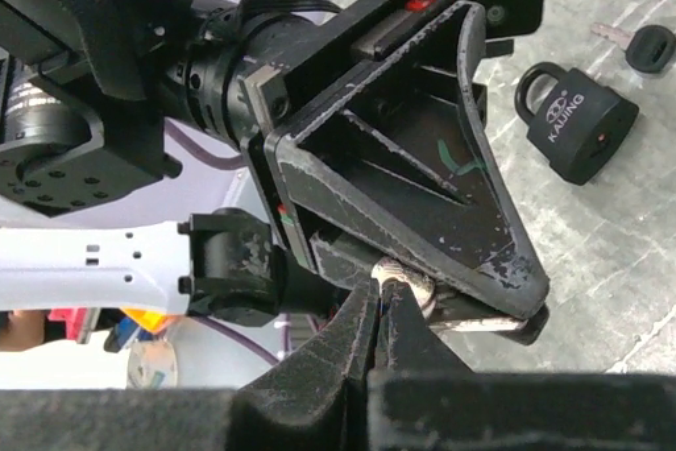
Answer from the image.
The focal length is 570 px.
If the photo were mistakenly rotated 180 degrees and then flipped top-to-bottom, which side of centre would the black padlock be on, left or right? Answer: Left.
Which side of the black padlock would you tap to send it away from the middle of the picture, left or right? Answer: Left.
